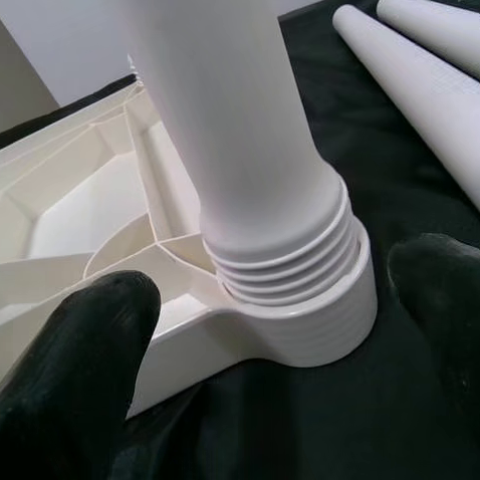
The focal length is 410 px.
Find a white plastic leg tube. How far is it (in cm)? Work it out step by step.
Location: (283, 234)
Edges: (194, 184), (310, 137)
Apparent size = sqrt((310 - 194)^2 + (184 - 137)^2) = 125 px
Physical size ≈ 3.7 cm
Depth = focal length * physical size / apparent size = 410 * 3.7 / 125 = 12.1 cm
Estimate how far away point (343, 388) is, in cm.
14.6
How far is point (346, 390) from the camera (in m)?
0.145
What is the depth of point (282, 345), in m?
0.149
